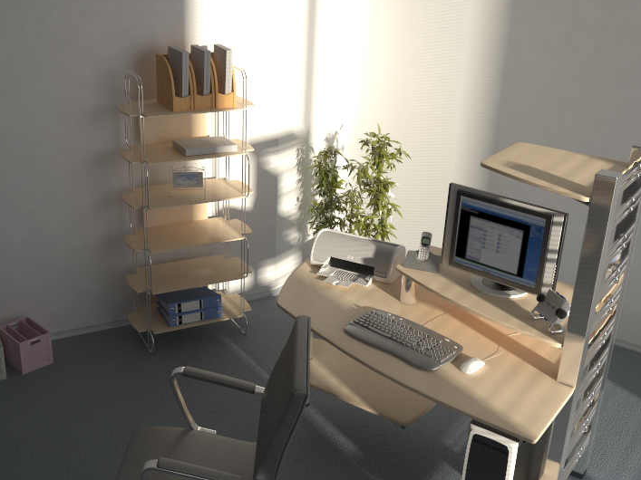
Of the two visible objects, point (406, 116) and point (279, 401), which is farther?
point (406, 116)

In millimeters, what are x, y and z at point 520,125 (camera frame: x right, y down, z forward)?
(1195, -686, 4864)

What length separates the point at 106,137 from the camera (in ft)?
14.3

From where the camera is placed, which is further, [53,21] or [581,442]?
[53,21]

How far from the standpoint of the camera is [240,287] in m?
5.16

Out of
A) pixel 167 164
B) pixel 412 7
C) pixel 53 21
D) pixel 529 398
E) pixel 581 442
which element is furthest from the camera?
pixel 412 7

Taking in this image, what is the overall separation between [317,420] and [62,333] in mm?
1653

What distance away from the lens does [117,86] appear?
4.30m

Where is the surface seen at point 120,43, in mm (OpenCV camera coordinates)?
(-1064, -1047, 4217)

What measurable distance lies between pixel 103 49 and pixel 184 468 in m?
2.54

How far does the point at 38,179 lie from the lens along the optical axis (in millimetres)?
4265

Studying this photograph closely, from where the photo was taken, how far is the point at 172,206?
4252 millimetres

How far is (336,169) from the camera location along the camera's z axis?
523 centimetres

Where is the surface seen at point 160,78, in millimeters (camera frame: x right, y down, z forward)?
(-847, -854, 4202)

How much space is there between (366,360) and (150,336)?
1.94 m

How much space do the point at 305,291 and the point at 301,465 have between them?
80 centimetres

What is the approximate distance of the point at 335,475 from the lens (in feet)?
12.0

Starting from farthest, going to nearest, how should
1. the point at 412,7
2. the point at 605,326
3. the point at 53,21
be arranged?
1. the point at 412,7
2. the point at 53,21
3. the point at 605,326

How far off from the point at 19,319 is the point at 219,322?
1.17 metres

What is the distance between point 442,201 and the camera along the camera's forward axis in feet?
17.4

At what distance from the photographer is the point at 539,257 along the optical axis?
3268mm

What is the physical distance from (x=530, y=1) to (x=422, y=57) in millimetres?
759

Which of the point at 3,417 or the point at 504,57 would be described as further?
the point at 504,57
